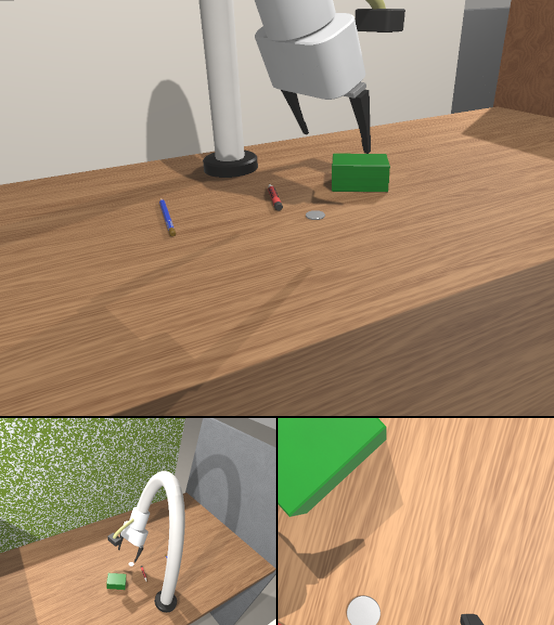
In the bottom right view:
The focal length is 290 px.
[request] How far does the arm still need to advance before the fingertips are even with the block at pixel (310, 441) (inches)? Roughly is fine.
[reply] Something like 3 in.
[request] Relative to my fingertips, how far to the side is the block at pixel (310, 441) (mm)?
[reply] About 26 mm left.
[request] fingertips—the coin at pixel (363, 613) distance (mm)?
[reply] That's about 91 mm.
